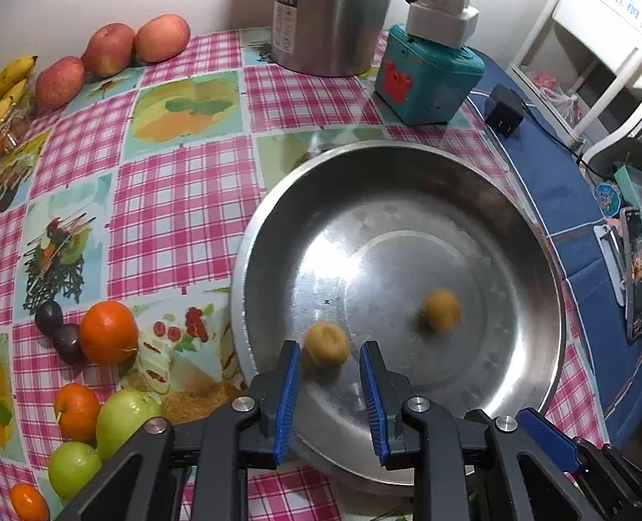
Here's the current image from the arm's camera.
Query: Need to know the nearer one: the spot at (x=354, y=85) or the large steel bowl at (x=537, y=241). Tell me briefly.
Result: It's the large steel bowl at (x=537, y=241).
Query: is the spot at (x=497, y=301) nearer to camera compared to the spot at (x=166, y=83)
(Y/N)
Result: Y
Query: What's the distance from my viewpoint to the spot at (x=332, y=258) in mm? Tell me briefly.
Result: Estimated at 192 millimetres.
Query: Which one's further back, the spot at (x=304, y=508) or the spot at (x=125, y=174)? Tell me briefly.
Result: The more distant is the spot at (x=125, y=174).
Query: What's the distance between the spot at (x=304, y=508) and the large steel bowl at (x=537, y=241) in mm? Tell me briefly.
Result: Straight line: 250 millimetres.
